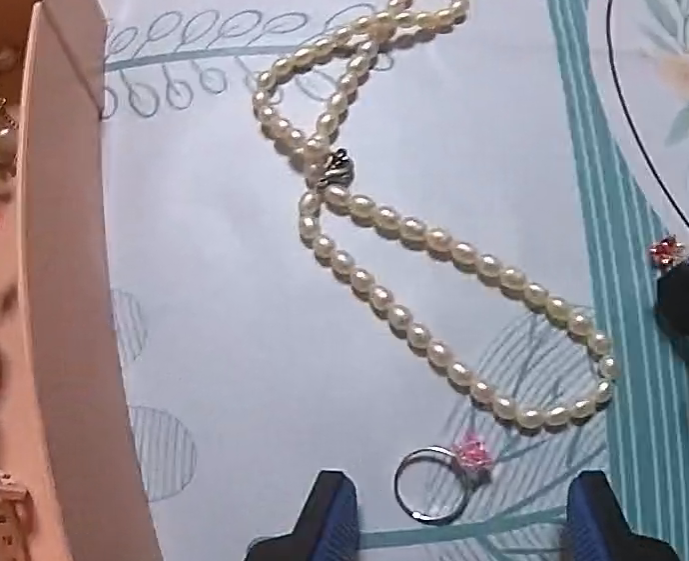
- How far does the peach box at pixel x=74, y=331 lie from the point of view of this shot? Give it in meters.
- It's roughly 0.118 meters from the lens.
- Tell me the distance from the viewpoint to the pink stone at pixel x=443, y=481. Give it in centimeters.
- Its depth is about 13.1 centimeters.
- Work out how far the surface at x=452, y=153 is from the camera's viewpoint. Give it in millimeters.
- The depth is 157 millimeters.
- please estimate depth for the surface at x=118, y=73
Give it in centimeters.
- It's about 16.8 centimeters away.
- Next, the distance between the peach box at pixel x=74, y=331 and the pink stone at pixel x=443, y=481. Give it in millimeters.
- Best guess: 87 millimeters.
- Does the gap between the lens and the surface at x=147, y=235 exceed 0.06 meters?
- yes
